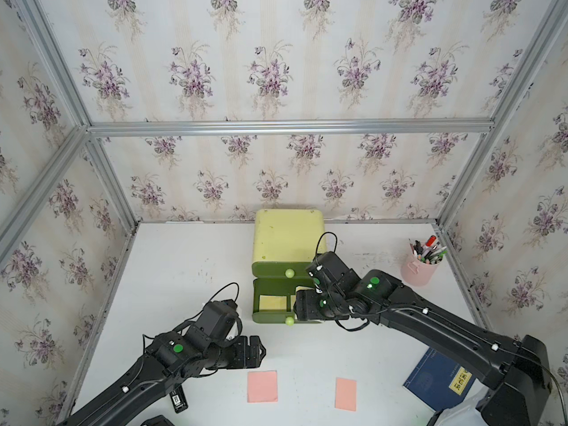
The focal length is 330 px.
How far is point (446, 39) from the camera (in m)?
0.83
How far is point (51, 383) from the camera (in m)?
0.83
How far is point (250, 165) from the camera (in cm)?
109.6
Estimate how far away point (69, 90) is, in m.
0.86
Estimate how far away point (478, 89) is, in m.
0.92
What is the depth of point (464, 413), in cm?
55.5
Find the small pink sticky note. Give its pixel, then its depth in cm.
(345, 388), 85.4 cm
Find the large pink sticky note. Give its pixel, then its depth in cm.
(262, 387), 84.7 cm
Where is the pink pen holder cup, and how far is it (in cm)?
(414, 272), 99.8 cm
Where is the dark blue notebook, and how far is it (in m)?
(430, 381), 0.847 m
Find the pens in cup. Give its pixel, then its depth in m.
(431, 251), 1.015 m
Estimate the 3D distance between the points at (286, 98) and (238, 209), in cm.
43.9
